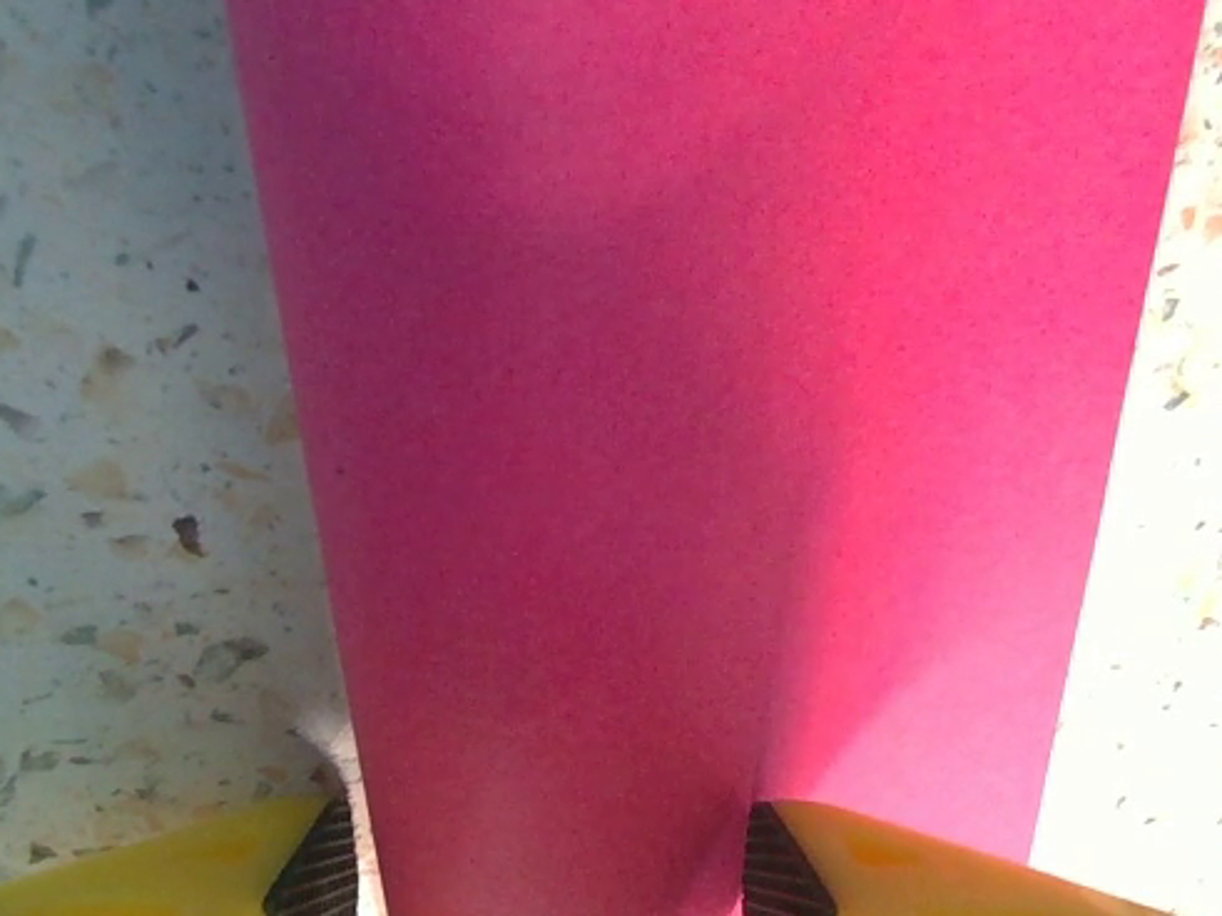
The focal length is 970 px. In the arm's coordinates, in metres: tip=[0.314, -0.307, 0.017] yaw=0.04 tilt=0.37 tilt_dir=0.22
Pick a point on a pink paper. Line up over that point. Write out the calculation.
Pink paper: pixel (713, 227)
Spot straight below the gripper: (541, 823)
Gap right in the image ~ 0.015 m
Gap up in the image ~ 0.056 m
Image right, in the arm's axes = (cos(yaw), sin(yaw)) = (cos(0.04), sin(0.04)) = (0.999, 0.040)
Image up, in the arm's axes = (-sin(yaw), cos(yaw)) = (-0.040, 0.999)
Move = gap right * image right + gap up * image up = 0.015 * (0.999, 0.040) + 0.056 * (-0.040, 0.999) = (0.013, 0.057) m
Goal = tip + move = (0.314, -0.307) + (0.013, 0.057) = (0.327, -0.250) m
Distance to move = sqrt(0.013**2 + 0.057**2) = 0.058 m
Lined up already (within 0.02 m)? 0.058 >= 0.02, so no
